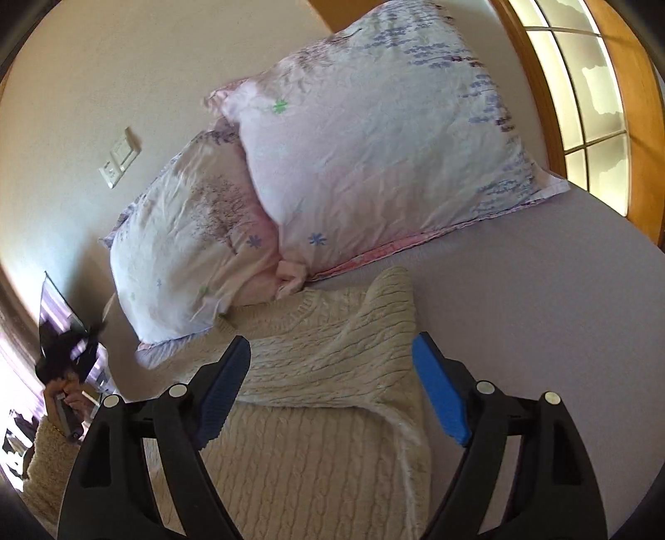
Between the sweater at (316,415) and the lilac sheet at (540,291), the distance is 24.0 cm.
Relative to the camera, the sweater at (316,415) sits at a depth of 20.9 cm.
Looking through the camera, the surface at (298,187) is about 35.5 cm away.
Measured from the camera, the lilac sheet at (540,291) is 18.0 cm away.
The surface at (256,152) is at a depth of 36.9 cm.
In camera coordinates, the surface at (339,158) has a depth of 31.9 cm.
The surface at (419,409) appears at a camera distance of 16.8 cm.
